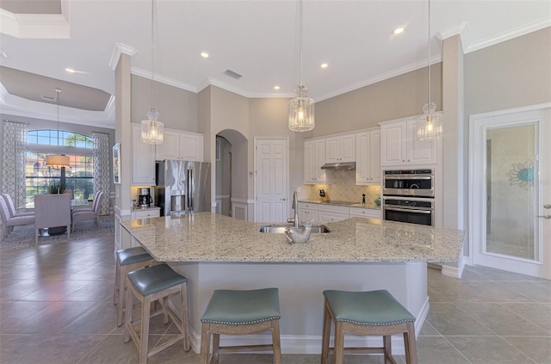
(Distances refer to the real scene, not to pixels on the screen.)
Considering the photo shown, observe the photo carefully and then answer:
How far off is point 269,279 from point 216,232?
1.94ft

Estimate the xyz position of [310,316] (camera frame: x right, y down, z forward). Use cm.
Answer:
(28, 106, 178)

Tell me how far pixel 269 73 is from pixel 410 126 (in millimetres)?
2576

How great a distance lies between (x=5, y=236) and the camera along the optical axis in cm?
507

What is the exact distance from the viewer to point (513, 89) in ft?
9.98

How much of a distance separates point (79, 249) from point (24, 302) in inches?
84.9

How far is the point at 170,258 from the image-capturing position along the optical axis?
52.1 inches

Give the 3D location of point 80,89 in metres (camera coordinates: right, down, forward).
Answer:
(-4.61, -2.20, 5.30)

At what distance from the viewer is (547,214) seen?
2.93 metres

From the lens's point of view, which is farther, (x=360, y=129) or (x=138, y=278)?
(x=360, y=129)

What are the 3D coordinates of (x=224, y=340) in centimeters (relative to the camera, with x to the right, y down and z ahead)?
(-41, 126, 178)

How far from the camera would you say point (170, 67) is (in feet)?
12.8

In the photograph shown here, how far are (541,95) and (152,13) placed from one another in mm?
4926

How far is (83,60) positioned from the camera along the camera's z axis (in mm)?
3637

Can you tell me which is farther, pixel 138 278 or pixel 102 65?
pixel 102 65

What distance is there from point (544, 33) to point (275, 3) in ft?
11.2

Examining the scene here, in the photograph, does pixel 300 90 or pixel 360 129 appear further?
pixel 360 129

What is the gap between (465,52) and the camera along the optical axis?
3369 millimetres

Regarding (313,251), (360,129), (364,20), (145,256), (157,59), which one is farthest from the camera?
(360,129)

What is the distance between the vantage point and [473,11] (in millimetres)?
2662

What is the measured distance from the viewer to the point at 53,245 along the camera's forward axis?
4.57m

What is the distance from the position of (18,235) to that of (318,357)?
7360mm

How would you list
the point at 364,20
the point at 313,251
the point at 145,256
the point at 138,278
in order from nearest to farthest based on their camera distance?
the point at 313,251
the point at 138,278
the point at 145,256
the point at 364,20
